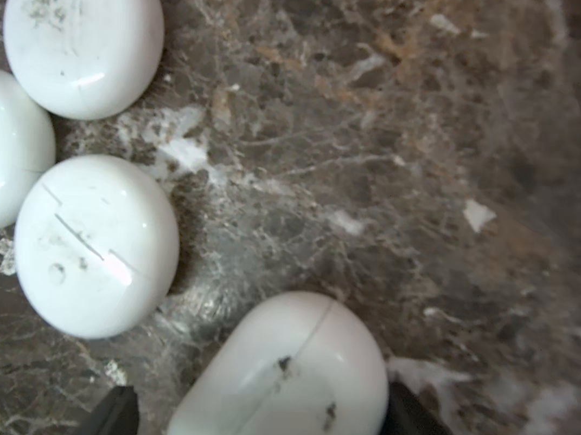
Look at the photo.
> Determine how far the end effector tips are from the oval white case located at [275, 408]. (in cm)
The gap from the gripper tips to the oval white case located at [275, 408] is around 1.6 centimeters.
